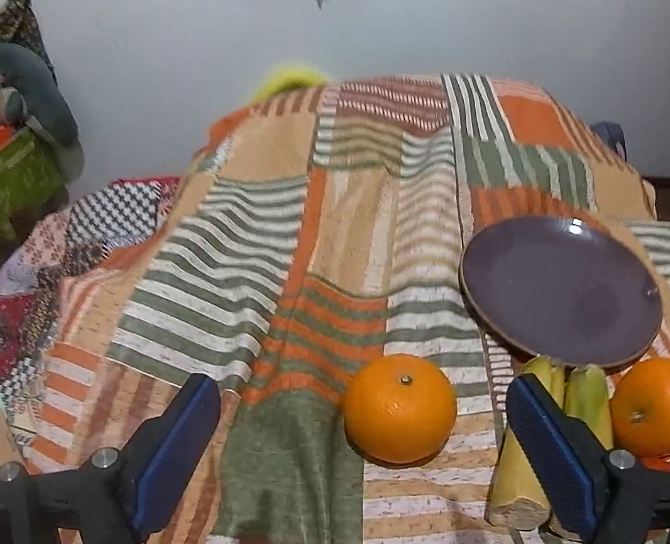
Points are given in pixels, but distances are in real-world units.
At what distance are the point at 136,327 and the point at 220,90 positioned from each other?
3.839ft

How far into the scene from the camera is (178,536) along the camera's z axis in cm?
17.0

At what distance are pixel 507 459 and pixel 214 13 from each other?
4.441ft

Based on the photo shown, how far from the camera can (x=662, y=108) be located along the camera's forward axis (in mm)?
1276

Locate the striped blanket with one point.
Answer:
(300,257)

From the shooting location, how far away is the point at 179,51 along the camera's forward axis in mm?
1076

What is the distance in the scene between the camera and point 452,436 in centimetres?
21.4

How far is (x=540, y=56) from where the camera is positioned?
1.16 m

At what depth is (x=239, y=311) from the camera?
0.30m

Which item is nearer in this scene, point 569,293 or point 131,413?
point 131,413

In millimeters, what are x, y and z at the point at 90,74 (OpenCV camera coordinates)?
(-898, -705, 1056)

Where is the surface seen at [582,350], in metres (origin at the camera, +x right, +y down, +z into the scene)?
(0.185, 0.059, 0.243)

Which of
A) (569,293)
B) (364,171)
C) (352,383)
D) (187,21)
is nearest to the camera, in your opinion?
(352,383)

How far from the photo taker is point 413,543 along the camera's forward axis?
0.527ft

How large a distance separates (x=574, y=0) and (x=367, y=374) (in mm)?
1608

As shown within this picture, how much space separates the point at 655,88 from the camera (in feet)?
3.96

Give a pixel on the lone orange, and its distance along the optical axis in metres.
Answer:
(400,408), 0.194 metres

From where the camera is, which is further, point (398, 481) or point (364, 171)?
point (364, 171)

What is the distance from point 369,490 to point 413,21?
133.8 centimetres
